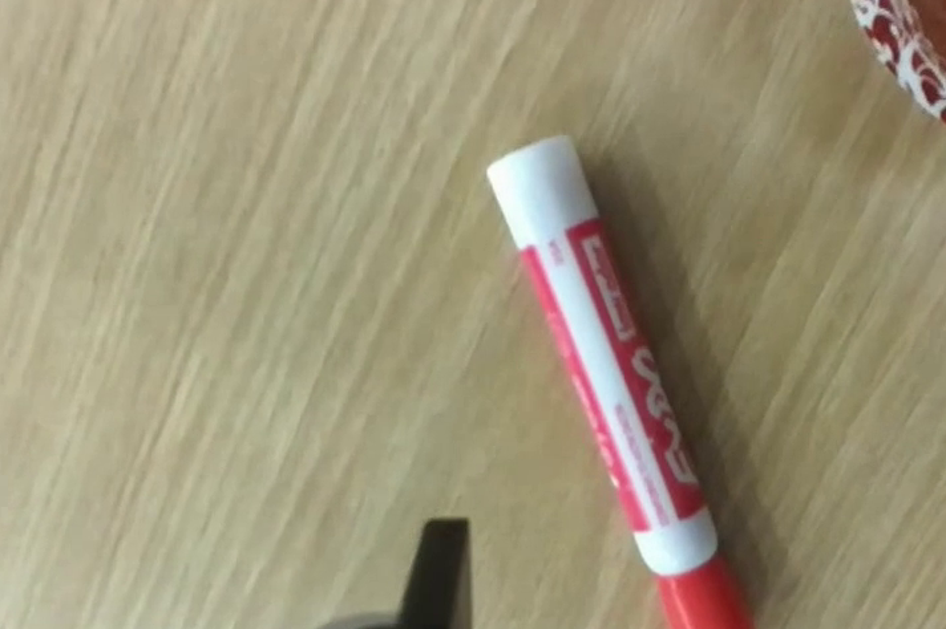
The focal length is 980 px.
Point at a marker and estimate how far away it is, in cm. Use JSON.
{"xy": [536, 175], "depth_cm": 19.4}
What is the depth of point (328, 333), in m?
0.227
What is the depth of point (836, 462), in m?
0.212
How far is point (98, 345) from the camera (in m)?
0.239
